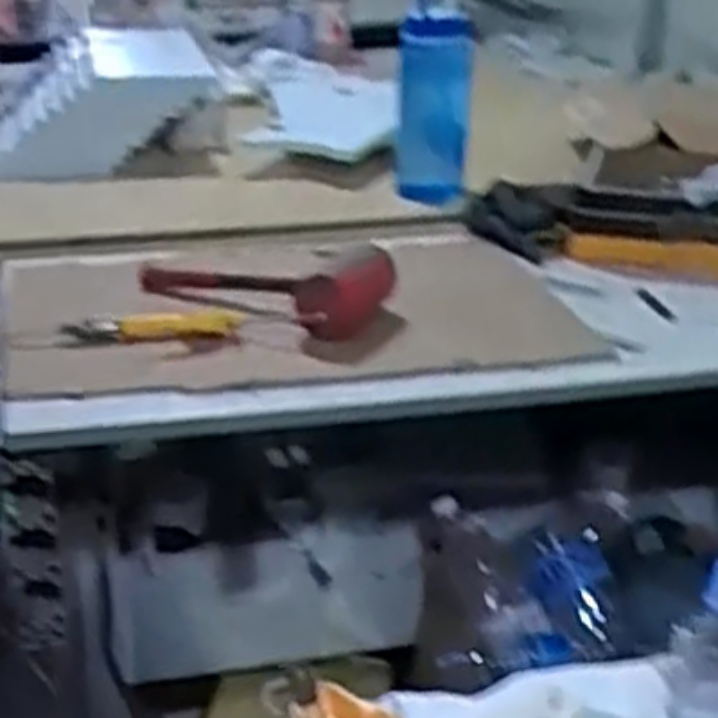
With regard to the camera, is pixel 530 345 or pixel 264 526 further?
pixel 264 526

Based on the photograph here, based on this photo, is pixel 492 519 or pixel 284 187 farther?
pixel 284 187

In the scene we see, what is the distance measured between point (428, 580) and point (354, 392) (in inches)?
20.85

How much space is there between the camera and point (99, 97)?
2.22 metres

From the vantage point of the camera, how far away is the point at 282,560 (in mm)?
1709

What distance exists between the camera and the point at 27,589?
1288 millimetres

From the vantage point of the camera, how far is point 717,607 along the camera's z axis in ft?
2.25

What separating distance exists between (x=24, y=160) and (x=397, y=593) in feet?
3.63

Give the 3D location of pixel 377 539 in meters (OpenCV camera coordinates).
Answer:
(0.027, 0.255, 1.709)

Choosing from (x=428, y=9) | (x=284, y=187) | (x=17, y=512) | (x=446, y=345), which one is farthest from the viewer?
(x=284, y=187)

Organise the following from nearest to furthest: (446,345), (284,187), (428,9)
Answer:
(446,345), (428,9), (284,187)

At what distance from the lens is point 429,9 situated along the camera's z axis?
1665 mm

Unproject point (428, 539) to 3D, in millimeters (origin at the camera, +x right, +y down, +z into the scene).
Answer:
(97, 252, 1696)

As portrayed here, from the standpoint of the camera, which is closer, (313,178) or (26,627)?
(26,627)

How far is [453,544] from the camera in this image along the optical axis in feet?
5.58

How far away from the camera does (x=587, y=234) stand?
1.63m

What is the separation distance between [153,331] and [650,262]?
645 mm

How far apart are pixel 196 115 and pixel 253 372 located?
1010 mm

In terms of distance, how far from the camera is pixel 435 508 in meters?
1.66

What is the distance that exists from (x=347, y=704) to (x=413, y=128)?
4.500ft

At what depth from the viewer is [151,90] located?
2124 mm

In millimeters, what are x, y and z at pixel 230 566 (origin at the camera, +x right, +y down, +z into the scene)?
(-183, 296, 1715)

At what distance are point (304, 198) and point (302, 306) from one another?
2.079 ft
